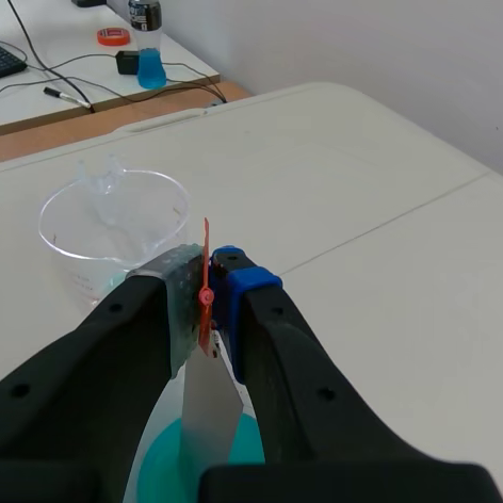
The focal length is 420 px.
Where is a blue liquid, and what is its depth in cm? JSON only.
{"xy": [151, 75], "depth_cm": 100.3}
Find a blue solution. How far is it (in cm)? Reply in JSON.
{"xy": [163, 489], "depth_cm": 22.0}
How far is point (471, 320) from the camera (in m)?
0.33
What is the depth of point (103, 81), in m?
1.02
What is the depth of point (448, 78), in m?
0.61
